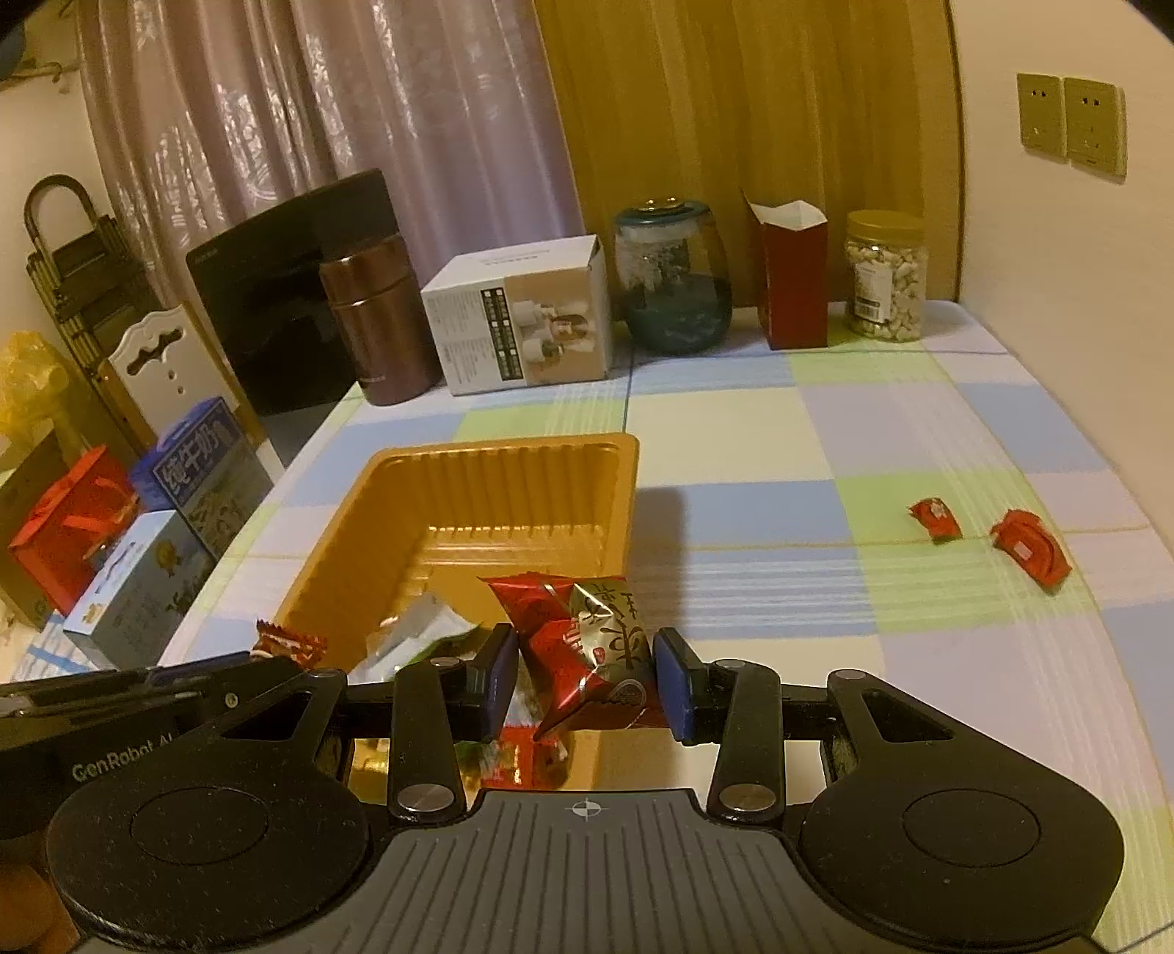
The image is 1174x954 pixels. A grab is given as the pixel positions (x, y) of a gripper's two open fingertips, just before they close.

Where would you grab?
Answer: [[909, 532], [958, 515]]

